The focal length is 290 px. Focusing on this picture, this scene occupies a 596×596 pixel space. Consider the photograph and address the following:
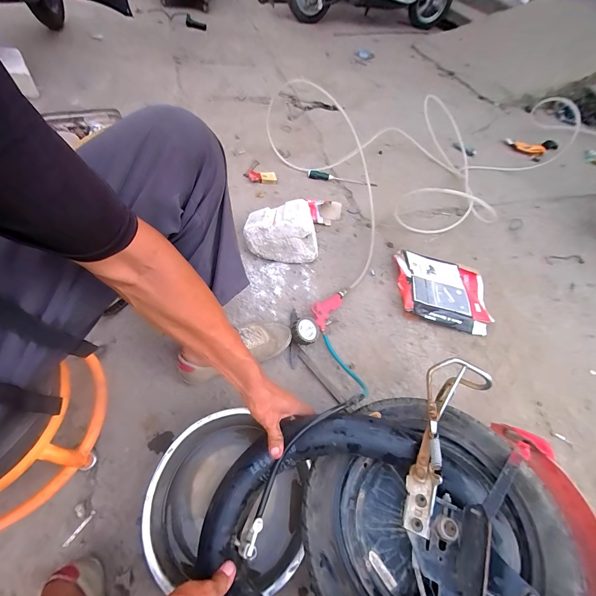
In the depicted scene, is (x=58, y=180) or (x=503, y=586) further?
(x=503, y=586)

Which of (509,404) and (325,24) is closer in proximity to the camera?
(509,404)

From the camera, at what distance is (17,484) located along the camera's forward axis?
0.528 m

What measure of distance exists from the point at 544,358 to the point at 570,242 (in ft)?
1.823

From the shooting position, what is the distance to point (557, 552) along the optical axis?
0.382 metres

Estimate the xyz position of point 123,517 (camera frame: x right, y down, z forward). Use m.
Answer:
(-0.317, 0.398, 0.530)

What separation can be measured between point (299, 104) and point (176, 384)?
158.5 cm

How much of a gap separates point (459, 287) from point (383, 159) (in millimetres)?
764

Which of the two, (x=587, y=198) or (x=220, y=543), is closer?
(x=220, y=543)

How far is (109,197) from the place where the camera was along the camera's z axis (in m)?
0.284

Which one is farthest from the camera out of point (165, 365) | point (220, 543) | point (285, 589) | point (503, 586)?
point (165, 365)

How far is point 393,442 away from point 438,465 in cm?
6.5

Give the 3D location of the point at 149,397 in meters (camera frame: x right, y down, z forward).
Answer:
(-0.328, 0.219, 0.644)

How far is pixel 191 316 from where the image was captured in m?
0.372

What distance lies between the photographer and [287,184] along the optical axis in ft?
3.933

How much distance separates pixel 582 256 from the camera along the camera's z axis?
108.4 centimetres

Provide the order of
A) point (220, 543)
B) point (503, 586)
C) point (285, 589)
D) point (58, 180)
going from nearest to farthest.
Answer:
point (58, 180) < point (503, 586) < point (220, 543) < point (285, 589)

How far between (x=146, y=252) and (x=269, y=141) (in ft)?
3.595

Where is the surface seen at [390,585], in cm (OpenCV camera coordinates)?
(12.3, 38.4, 39.1)

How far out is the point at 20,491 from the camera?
52.6cm

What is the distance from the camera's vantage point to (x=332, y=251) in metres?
0.999

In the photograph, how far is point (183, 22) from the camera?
78.98 inches

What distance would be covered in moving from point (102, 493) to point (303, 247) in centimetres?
72.7
